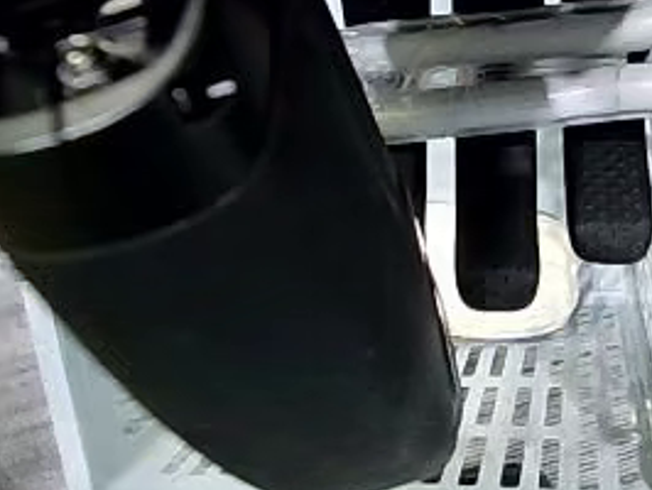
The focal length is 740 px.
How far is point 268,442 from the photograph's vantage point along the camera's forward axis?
0.258ft

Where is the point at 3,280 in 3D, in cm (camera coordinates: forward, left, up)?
(70.0, 27.4, -2.7)

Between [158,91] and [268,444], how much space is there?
1.69 inches

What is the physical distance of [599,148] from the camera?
0.107 m

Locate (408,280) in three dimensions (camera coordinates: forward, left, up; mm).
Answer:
(74, -8, -3)

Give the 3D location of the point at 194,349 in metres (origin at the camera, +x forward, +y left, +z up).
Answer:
(0.064, 0.010, -0.008)

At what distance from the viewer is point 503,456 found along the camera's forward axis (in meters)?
0.324

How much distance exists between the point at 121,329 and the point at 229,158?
1.7cm

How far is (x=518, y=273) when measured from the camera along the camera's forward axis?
0.125 m

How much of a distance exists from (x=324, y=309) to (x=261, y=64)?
2.4cm

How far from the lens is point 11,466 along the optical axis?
670mm

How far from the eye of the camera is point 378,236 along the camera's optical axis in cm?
6.8

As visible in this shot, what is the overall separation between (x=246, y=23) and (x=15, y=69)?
0.59 inches

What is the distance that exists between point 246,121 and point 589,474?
0.275 m

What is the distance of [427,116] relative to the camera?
105 millimetres

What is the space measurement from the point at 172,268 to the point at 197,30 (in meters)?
0.018

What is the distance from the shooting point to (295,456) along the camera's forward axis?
8.2 cm

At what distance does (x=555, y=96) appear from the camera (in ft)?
0.332
